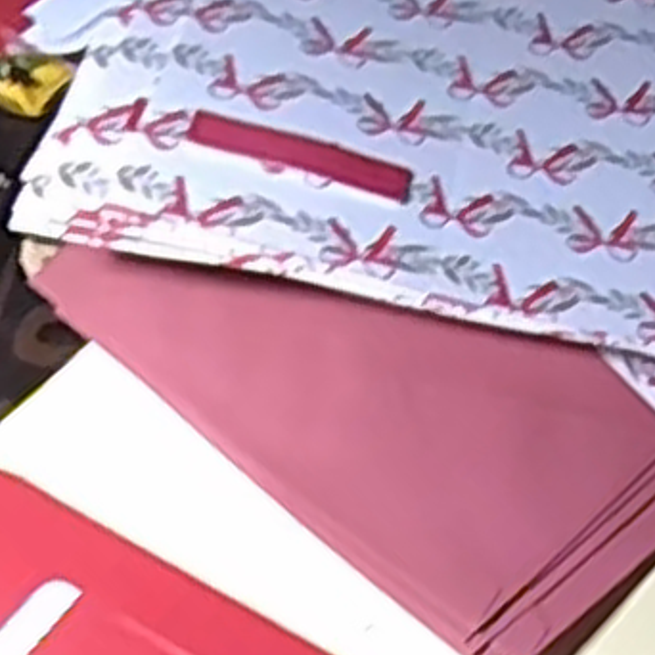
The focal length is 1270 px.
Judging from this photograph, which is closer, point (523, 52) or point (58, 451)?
point (58, 451)

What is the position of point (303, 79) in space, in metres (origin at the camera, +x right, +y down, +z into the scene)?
(-0.006, -0.071, 0.376)

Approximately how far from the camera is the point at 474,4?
0.41 metres

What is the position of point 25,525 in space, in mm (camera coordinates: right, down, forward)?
(-77, 51, 339)

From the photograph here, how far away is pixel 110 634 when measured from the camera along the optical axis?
0.32 meters

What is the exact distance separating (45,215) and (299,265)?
0.07 meters

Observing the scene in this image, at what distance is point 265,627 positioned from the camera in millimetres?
313

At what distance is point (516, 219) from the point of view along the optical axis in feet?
1.16

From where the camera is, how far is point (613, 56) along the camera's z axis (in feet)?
1.29

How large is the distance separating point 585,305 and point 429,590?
0.292 ft

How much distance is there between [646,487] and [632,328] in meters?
0.04

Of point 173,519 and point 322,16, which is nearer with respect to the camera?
point 173,519

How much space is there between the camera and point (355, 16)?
397 mm

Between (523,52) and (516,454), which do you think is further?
(523,52)

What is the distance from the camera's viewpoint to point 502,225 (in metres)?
0.35

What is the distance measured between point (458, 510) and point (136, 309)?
0.11m

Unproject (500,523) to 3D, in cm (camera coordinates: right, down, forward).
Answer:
(4.4, 5.0, 32.0)

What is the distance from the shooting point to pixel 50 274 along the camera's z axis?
1.281ft

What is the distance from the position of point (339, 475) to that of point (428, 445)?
25mm

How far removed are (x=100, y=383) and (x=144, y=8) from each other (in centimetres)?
11.1

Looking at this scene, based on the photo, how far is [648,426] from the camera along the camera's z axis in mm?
340
